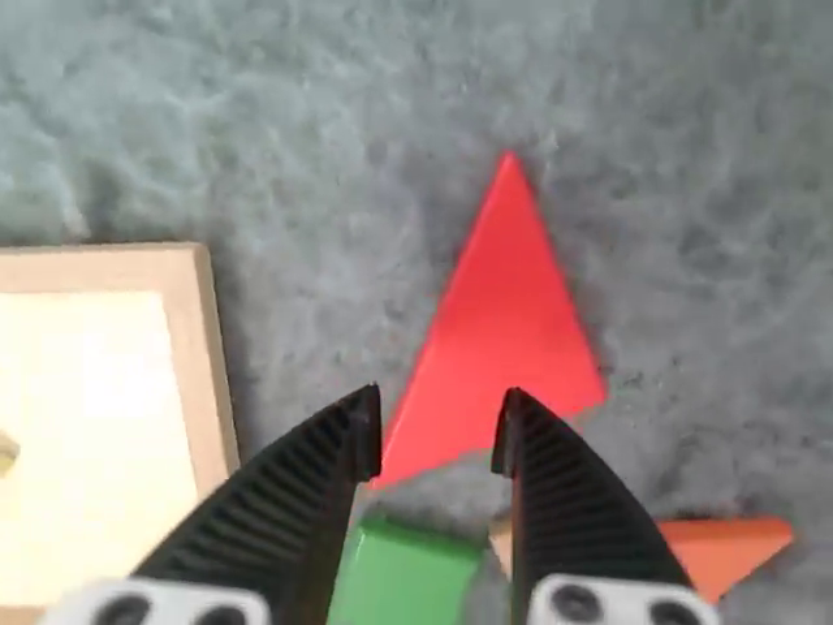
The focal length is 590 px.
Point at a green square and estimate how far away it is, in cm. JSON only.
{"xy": [405, 567], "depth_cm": 16.6}
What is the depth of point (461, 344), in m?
0.154
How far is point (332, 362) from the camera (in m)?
0.158
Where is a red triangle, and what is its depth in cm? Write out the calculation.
Location: (501, 327)
Edge pixels: (435, 317), (603, 387)
Size in the image = sqrt((603 - 435)**2 + (387 - 317)**2) = 182 px
Actual size ~ 4.8 cm
Depth = focal length * actual size / size in the image = 590 * 4.8 / 182 = 15.6 cm
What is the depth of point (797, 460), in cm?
16.1
